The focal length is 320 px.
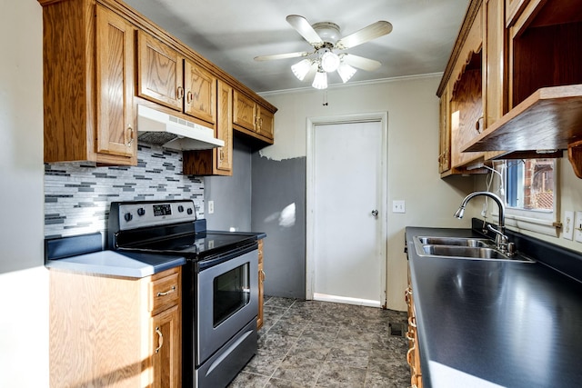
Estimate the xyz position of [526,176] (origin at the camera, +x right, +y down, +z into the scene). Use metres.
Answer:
(1.44, -0.11, 1.93)

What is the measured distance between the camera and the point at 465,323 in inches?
31.0

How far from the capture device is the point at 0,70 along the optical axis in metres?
1.38

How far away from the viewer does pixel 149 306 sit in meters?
1.41

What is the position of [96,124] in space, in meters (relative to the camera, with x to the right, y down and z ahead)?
(-0.91, -0.33, 1.48)

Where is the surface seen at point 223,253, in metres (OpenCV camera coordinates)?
(-0.40, 0.35, 1.86)

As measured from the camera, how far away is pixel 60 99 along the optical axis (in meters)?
1.50

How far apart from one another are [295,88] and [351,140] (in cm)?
83

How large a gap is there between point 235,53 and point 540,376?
2589 mm

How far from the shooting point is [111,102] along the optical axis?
61.0 inches

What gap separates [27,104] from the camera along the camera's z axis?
1.48 metres

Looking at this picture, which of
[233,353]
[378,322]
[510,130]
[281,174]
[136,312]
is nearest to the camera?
[510,130]

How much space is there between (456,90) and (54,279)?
2.64 m

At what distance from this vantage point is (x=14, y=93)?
143 cm

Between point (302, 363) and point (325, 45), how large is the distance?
83.5 inches

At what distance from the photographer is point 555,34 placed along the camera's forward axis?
931 mm

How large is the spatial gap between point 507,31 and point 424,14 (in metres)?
1.11

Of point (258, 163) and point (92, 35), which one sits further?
point (258, 163)

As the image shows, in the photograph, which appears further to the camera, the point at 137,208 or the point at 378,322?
the point at 378,322

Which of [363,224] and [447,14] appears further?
[363,224]

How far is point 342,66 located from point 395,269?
2001 millimetres

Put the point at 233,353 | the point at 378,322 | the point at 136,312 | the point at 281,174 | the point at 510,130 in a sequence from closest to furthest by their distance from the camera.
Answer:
the point at 510,130 → the point at 136,312 → the point at 233,353 → the point at 378,322 → the point at 281,174

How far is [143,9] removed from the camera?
6.29 ft
